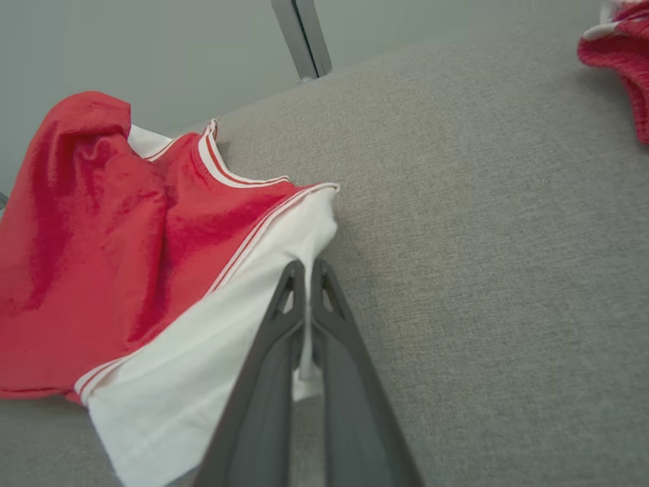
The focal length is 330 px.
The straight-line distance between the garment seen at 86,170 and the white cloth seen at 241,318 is 24 cm.
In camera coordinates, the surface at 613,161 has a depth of 19 cm.
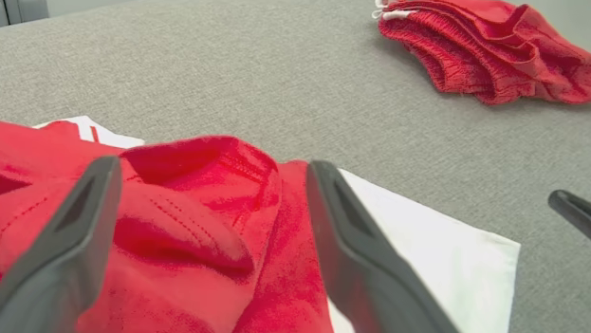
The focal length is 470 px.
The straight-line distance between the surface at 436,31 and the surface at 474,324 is 24 cm.
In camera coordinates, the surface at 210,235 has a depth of 16 cm.
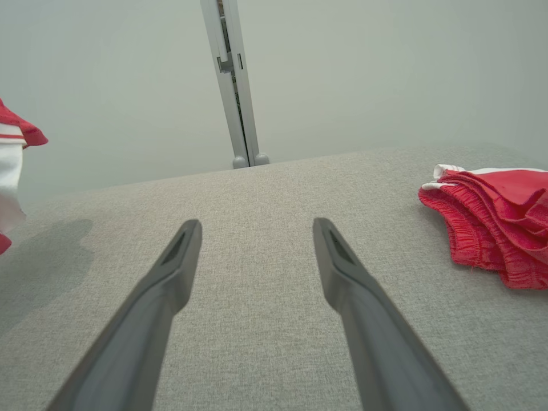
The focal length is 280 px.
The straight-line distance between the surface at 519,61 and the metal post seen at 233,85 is 68 cm.
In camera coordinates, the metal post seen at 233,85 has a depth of 71 cm.
